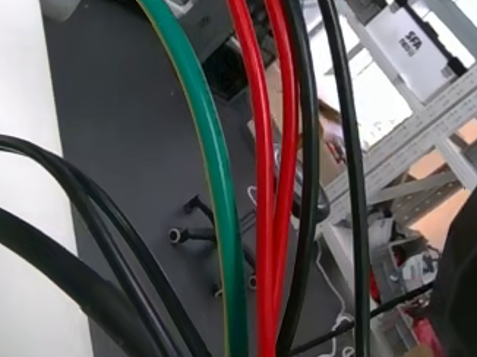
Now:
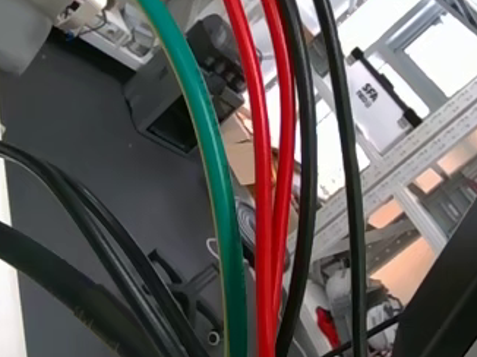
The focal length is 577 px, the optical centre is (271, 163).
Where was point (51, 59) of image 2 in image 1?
[94, 8]
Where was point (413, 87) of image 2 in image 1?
[458, 35]
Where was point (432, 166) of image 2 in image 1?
[476, 116]
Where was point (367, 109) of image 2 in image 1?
[411, 57]
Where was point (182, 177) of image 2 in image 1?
[223, 127]
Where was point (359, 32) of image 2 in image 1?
out of view
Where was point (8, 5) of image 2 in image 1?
out of view
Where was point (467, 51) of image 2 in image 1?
out of view
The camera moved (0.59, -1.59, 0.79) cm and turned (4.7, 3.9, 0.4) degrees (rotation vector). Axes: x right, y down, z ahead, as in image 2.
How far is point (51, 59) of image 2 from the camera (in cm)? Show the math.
Same point in image 1: (94, 8)
Lens distortion: small
Corrected for the turn = (94, 8) rotated by (-4.7, -3.9, -0.4) degrees = (53, 56)
Parallax in y = 56 - 59 = -3 px, too small to triangulate
Depth ~ 256.6 cm
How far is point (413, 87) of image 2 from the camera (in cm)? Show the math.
Same point in image 1: (458, 35)
Lens distortion: small
Corrected for the turn = (458, 35) rotated by (-4.7, -3.9, -0.4) degrees = (412, 85)
Parallax in y = 85 - 87 = -2 px, too small to triangulate
Depth ~ 314.8 cm
